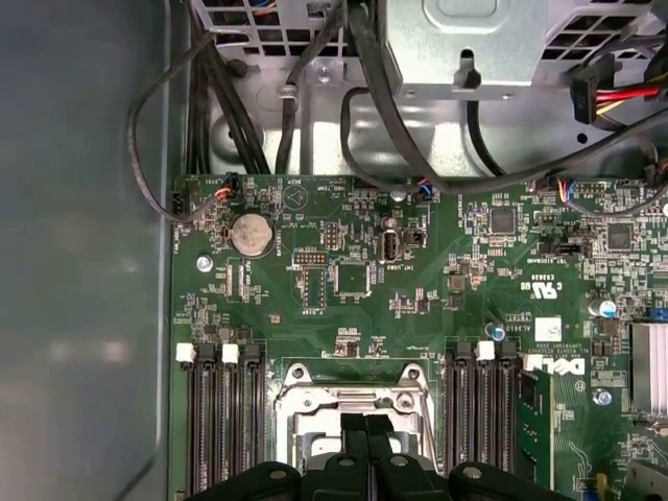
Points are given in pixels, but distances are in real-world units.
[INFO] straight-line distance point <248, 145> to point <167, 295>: 9 cm.
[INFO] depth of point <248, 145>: 21 cm.
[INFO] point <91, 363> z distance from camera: 14 cm.
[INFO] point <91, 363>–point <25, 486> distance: 4 cm.
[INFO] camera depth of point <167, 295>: 20 cm.
